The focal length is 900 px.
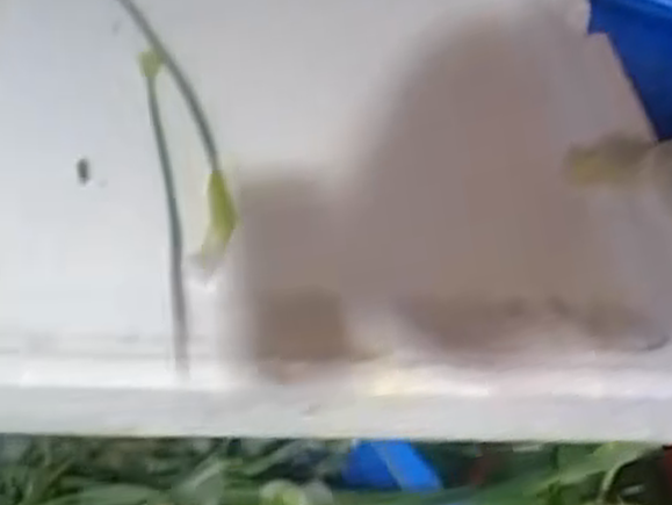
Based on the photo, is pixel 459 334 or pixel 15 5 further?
pixel 15 5

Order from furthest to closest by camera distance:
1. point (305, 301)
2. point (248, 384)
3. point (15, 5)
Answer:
1. point (15, 5)
2. point (305, 301)
3. point (248, 384)

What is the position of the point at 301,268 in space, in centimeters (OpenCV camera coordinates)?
(-1.9, 0.7, 48.0)

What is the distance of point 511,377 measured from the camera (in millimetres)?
425

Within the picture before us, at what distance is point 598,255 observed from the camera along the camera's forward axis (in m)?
0.503

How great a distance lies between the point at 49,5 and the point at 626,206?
387 mm

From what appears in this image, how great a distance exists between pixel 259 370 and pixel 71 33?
0.931 feet

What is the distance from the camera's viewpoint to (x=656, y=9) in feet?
2.564

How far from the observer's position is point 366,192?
53.5 centimetres

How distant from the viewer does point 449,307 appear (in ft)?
1.569

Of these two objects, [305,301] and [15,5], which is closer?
[305,301]

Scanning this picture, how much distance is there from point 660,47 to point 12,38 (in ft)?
1.742

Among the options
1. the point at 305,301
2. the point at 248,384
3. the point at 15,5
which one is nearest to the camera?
the point at 248,384

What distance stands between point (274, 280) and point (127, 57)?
7.51 inches

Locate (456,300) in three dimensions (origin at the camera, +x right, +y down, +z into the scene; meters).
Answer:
(0.062, 0.023, 0.481)

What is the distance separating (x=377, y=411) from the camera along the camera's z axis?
418mm

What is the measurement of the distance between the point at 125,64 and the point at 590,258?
0.981 feet

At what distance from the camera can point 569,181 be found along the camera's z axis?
21.07 inches

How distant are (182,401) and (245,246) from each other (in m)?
0.107

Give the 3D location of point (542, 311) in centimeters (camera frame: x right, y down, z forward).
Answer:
(10.5, 2.9, 48.0)

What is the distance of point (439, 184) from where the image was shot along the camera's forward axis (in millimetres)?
545

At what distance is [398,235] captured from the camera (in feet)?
1.694
